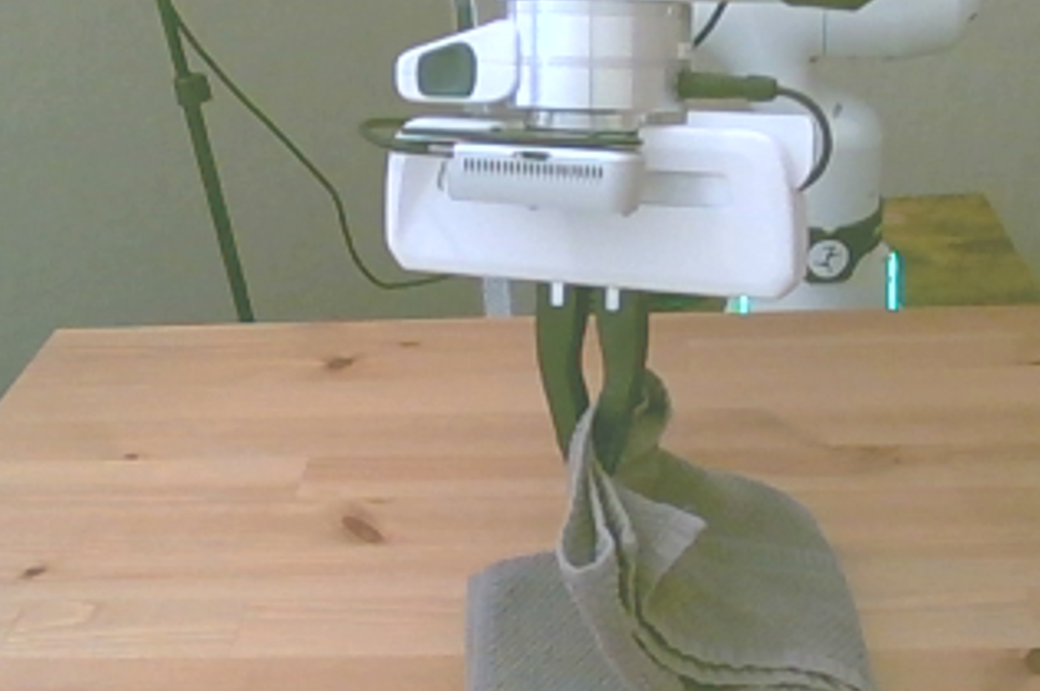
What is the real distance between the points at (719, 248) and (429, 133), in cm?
14.6
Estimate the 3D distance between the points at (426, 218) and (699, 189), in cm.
13.5
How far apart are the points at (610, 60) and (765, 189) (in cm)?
8.5
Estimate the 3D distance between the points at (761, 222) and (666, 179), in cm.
4.7
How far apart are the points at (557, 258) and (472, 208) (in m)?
0.048
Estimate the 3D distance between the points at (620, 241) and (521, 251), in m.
0.049
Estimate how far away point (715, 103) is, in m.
0.565
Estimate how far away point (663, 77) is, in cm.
55.6
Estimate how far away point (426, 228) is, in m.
0.611
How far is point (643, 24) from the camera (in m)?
0.542
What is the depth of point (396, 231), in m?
0.615
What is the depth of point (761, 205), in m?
0.555
